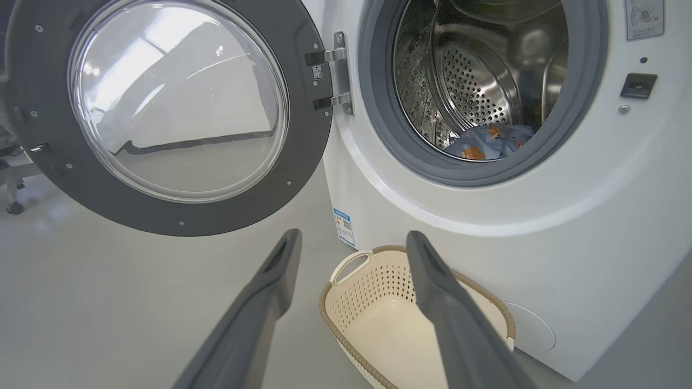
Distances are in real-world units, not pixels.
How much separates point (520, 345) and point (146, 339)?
0.729 m

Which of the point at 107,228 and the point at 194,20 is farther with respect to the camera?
the point at 107,228

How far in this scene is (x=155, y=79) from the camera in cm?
33.5

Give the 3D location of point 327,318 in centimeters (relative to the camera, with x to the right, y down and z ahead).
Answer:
(-2.8, 19.3, 41.2)

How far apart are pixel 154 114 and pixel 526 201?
501 mm

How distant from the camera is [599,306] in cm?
30.7

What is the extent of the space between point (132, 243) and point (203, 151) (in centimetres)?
69.6

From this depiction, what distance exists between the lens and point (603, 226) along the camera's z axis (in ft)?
0.888

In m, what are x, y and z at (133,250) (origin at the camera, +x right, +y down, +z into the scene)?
(-0.669, 0.180, 0.822)

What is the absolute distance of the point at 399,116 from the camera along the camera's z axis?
483mm

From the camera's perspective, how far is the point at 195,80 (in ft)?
1.165

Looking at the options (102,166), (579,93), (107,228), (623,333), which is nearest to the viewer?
(579,93)

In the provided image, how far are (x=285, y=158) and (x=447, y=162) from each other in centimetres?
27.4

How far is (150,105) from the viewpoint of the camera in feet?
1.132

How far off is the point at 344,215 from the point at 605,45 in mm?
527

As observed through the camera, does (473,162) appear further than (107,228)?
No

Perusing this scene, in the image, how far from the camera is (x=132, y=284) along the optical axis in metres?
0.700

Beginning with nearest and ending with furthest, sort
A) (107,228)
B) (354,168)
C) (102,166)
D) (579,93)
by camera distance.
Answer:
(579,93) → (102,166) → (354,168) → (107,228)

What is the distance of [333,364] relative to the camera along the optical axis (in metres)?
0.477

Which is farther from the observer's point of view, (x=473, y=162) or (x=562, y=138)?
(x=473, y=162)

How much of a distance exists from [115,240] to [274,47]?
0.923 m

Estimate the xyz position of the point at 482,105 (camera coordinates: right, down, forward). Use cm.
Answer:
(32.2, -20.8, 62.2)

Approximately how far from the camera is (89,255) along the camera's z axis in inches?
32.46
